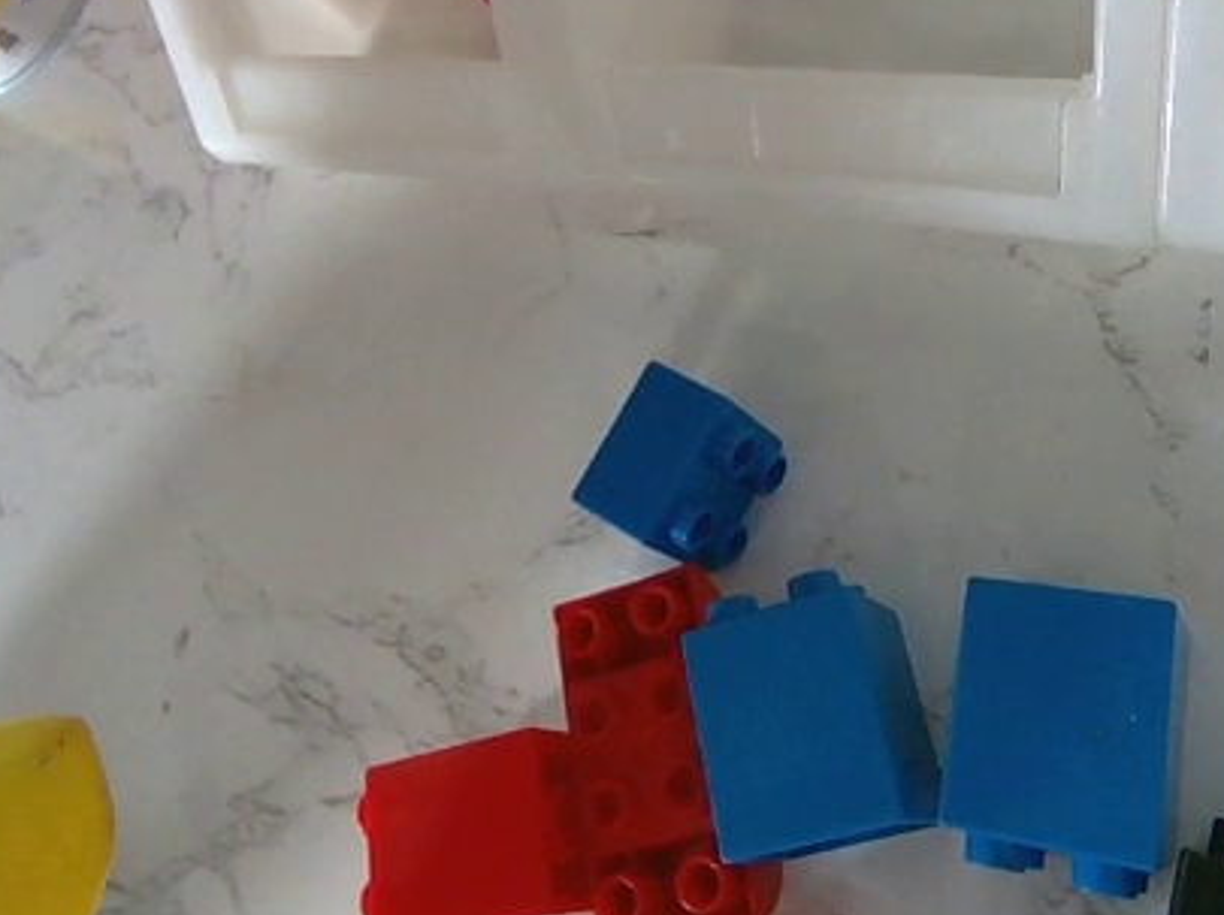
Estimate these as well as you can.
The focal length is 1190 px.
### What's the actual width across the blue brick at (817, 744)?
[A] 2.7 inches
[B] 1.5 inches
[B] 1.5 inches

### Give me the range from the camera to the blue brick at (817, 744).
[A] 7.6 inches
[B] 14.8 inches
[A] 7.6 inches

